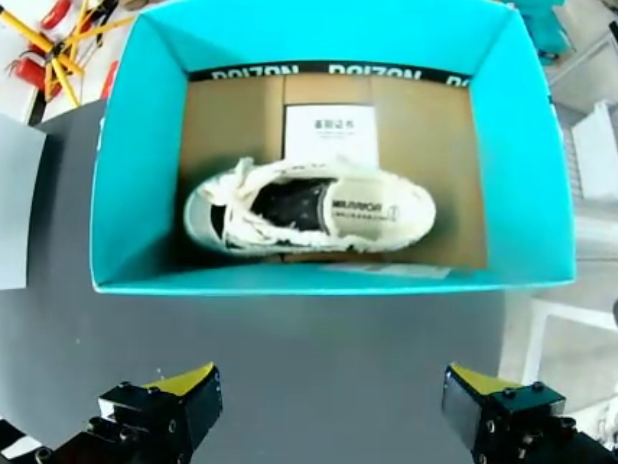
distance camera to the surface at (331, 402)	13.0 in
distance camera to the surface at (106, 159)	8.8 in
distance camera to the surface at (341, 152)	14.0 in
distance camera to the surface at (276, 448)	12.9 in
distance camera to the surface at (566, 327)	16.0 in
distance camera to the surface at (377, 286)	7.8 in
